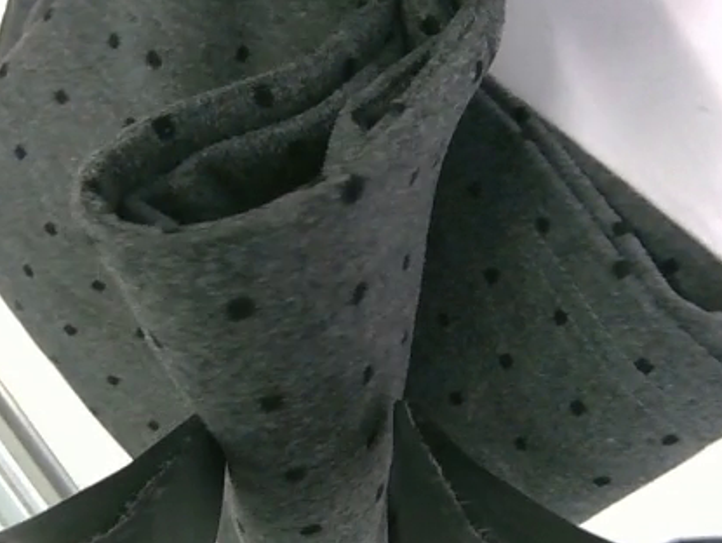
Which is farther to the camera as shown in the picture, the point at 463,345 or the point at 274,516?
the point at 463,345

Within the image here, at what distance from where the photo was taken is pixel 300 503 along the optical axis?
142mm

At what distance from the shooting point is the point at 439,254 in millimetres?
191

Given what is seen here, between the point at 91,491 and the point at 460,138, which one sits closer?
the point at 91,491

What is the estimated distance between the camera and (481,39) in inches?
4.91

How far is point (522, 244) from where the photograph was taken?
0.175 meters

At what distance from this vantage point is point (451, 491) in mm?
93

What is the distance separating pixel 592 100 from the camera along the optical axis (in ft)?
0.590

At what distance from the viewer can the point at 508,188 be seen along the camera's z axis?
0.576ft

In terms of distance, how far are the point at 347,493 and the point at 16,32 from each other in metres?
0.195

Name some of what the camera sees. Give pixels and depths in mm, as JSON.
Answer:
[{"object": "cloth", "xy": [294, 258], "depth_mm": 100}]

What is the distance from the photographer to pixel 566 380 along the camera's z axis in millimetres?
173

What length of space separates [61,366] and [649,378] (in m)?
0.186

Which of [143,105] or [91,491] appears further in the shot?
[143,105]

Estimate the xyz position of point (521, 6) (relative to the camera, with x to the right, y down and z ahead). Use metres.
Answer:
(0.040, -0.066, 0.181)

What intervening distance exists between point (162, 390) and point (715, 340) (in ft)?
0.532

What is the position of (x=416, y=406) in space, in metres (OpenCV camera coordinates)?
(0.016, 0.040, 0.203)

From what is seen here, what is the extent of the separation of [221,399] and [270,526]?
0.044 meters
